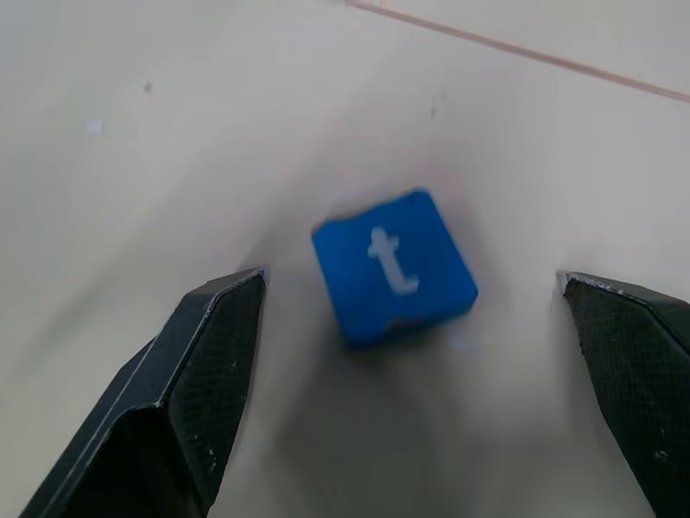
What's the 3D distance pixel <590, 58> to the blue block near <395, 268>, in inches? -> I'd say 4.2 inches.
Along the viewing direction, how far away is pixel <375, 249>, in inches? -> That's 3.8 inches.
